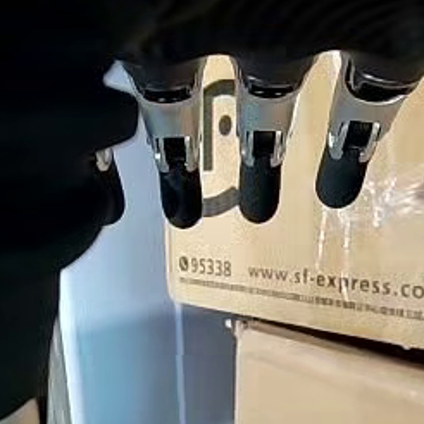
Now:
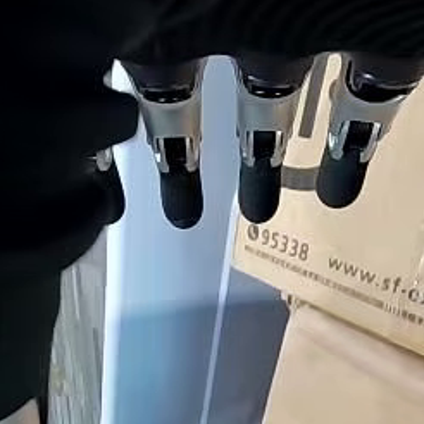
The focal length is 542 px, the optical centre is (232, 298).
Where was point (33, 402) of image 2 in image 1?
on the gripper
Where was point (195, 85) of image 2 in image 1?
on the gripper
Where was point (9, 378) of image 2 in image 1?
on the gripper
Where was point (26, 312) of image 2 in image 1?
on the gripper
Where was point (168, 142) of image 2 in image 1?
on the gripper
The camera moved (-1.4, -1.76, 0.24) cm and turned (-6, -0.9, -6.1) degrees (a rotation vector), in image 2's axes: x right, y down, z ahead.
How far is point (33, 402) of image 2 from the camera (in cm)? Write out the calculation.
Match in image 1: it moves with the camera, so can't triangulate
Depth ≈ 7.2 cm
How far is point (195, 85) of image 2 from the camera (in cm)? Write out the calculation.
Match in image 1: it moves with the camera, so can't triangulate
Depth ≈ 12.7 cm
